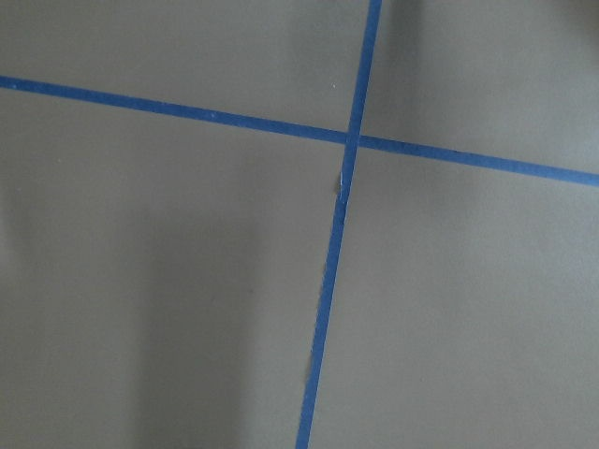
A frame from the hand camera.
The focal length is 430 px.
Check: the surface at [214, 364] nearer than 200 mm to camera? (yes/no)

no

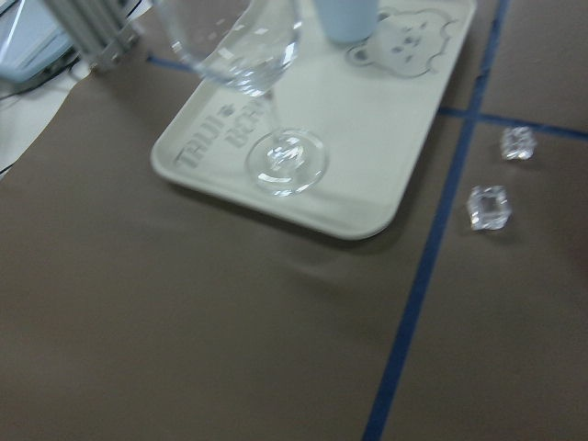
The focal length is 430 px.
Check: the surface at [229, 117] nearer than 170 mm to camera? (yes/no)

no

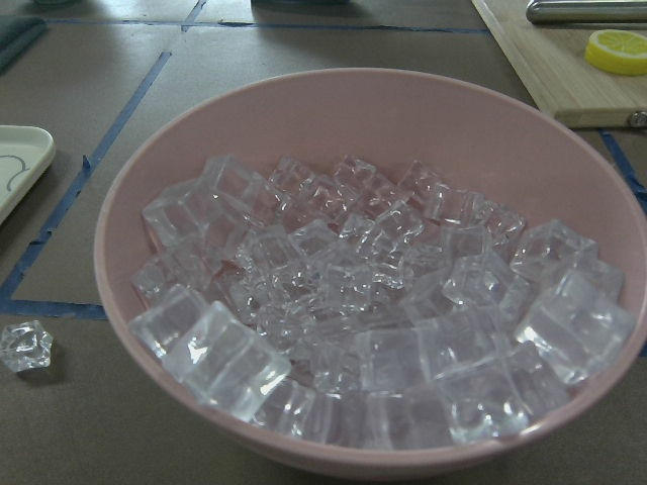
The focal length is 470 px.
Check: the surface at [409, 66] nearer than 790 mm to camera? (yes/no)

yes

